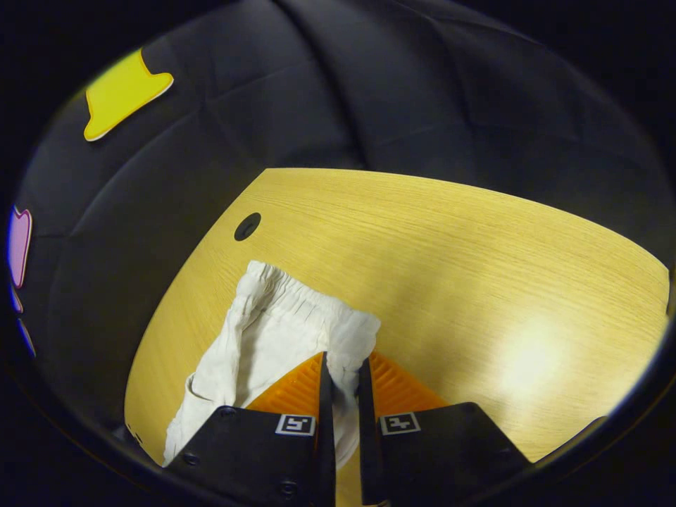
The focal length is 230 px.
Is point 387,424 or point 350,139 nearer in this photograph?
point 387,424

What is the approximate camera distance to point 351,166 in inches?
23.03

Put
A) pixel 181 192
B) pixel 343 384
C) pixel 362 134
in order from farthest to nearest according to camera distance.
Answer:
pixel 362 134
pixel 181 192
pixel 343 384

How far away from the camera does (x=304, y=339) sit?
14.9 centimetres

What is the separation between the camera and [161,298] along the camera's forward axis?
0.389m

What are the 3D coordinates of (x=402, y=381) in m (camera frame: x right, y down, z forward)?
(0.030, 0.067, 0.086)

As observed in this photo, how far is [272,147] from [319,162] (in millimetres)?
137

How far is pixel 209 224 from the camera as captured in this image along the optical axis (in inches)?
17.09

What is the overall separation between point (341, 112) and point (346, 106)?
22 mm

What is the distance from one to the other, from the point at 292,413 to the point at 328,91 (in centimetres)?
60.5

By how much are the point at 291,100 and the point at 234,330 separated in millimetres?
533

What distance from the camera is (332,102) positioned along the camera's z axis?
0.427m

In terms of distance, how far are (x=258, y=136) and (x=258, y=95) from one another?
0.380 feet

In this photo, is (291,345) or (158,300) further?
(158,300)

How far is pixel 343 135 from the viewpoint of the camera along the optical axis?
0.503m

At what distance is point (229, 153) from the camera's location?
1.302 feet

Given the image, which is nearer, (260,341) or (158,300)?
(260,341)

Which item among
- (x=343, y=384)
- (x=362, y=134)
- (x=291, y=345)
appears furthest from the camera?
(x=362, y=134)

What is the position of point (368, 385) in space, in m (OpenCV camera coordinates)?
(0.014, 0.068, 0.086)

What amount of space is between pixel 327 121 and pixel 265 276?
49.3 centimetres

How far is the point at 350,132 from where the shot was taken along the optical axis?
1.631 ft

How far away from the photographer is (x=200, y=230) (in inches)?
16.53

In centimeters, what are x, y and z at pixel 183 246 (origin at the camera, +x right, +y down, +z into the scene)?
(-32.8, -2.0, 39.7)
